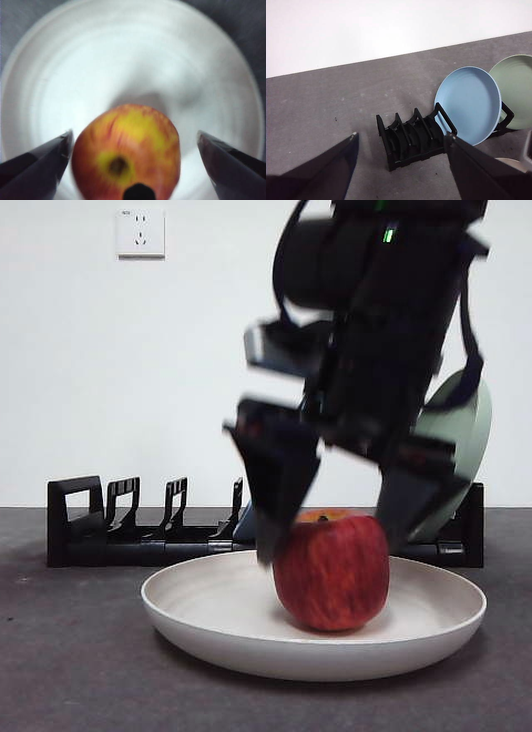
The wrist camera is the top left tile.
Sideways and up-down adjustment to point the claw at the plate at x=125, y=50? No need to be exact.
To aim the arm at the plate at x=125, y=50, jog it 9 millimetres left and 54 millimetres up.

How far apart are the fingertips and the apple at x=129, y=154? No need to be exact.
The separation between the fingertips and the apple at x=129, y=154 measures 35 millimetres.

